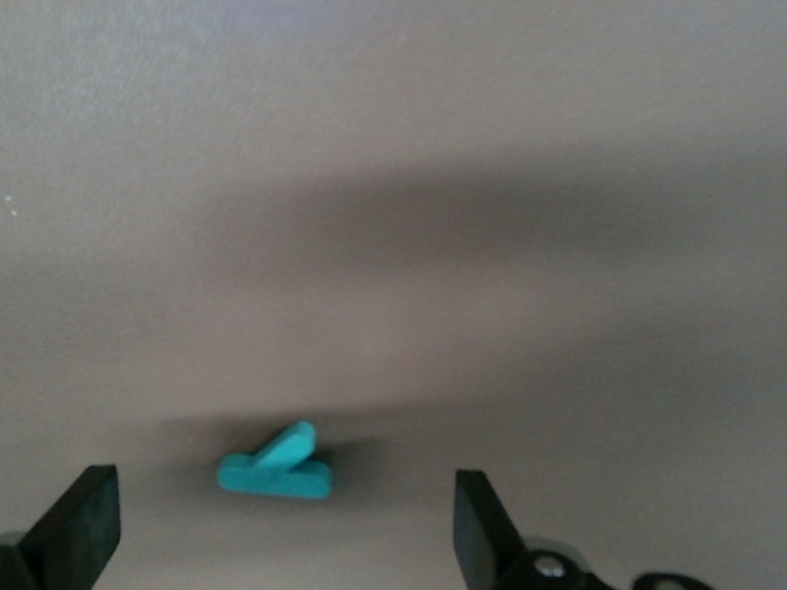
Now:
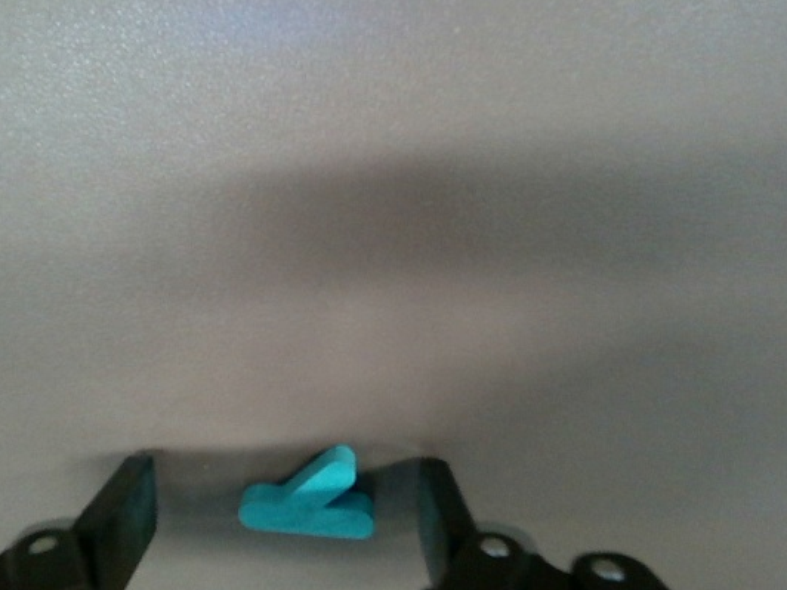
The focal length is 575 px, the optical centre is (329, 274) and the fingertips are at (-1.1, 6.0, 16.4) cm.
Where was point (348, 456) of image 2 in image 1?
[308, 429]
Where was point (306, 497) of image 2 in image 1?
[272, 464]
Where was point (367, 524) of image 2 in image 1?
[324, 486]
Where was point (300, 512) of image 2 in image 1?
[267, 476]
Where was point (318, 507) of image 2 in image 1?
[282, 472]
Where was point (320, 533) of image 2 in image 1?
[284, 493]
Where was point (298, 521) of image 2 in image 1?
[265, 483]
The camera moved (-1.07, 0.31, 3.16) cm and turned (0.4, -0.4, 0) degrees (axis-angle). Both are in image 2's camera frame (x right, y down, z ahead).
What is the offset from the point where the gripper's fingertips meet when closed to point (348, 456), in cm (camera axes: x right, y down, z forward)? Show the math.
Match in image 1: (308, 429)
Lens distortion: small
Corrected for the turn = (308, 429) rotated by (-0.4, 0.4, 0) degrees = (312, 433)
Shift in x = 312 − 348 = -36 px
Pixels from centre = 312 − 329 = -17 px
Depth = (focal length × move right − pixels from centre × move ahead) ÷ shift = (575 × (-1.07) − (-17) × 3.16) ÷ (-36) = (-615.25 − (-53.72)) ÷ (-36) = -561.53 ÷ (-36) = 15.6 cm
Right of the camera = (x − centre x) × depth ÷ focal length = (348 − 329) × 15.6 ÷ 575 = 0.5 cm
Down from the camera = (y − centre y) × depth ÷ focal length = (456 − 274) × 15.6 ÷ 575 = 4.9 cm
Offset = (right, down, depth) − fingertips = (0.5, 4.9, 15.6) − (-1.1, 6.0, 16.4) = (1.6, -1.1, -0.8) cm
Between the fingers? maybe
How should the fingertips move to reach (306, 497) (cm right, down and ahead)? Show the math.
Match in image 1: (272, 464)
Lens distortion: small
Corrected for the turn = (272, 464) rotated by (-0.4, 0.4, 0) degrees = (276, 468)
Shift in x = 276 − 306 = -30 px
Pixels from centre = 276 − 329 = -53 px
Depth = (focal length × move right − pixels from centre × move ahead) ÷ shift = (575 × (-1.07) − (-53) × 3.16) ÷ (-30) = (-615.25 − (-167.48)) ÷ (-30) = -447.77 ÷ (-30) = 14.9 cm
Right of the camera = (x − centre x) × depth ÷ focal length = (306 − 329) × 14.9 ÷ 575 = -0.6 cm
Down from the camera = (y − centre y) × depth ÷ focal length = (497 − 274) × 14.9 ÷ 575 = 5.8 cm
Offset = (right, down, depth) − fingertips = (-0.6, 5.8, 14.9) − (-1.1, 6.0, 16.4) = (0.5, -0.2, -1.5) cm
Between the fingers? yes
